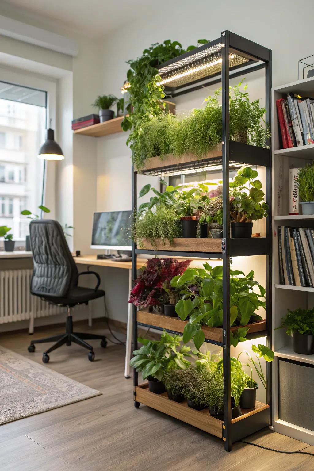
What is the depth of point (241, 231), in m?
2.078
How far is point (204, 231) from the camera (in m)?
2.174
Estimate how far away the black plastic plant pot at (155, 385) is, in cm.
237.7
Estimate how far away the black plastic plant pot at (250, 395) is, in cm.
214.6
